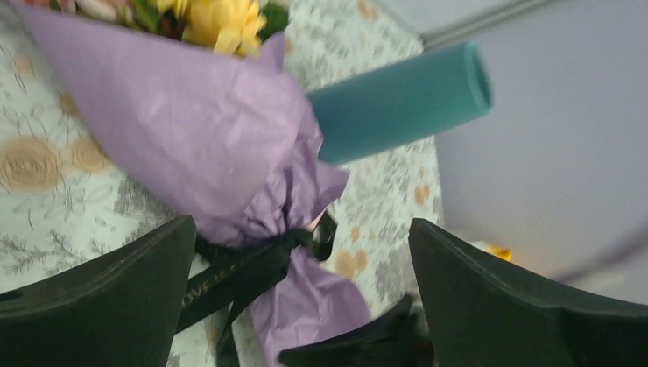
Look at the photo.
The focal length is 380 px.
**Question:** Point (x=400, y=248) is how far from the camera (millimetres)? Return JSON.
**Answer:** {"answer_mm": 631}

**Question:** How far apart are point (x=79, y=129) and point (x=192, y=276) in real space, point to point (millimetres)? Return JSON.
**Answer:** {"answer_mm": 147}

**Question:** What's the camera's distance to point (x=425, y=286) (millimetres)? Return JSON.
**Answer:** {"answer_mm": 132}

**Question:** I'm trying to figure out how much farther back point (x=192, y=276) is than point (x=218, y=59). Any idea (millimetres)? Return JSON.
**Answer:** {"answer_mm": 64}

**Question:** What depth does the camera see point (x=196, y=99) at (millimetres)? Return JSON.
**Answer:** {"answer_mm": 254}

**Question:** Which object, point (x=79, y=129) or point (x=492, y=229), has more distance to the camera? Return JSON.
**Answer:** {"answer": "point (x=492, y=229)"}

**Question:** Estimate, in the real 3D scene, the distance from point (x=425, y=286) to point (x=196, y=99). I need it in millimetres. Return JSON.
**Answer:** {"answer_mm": 196}

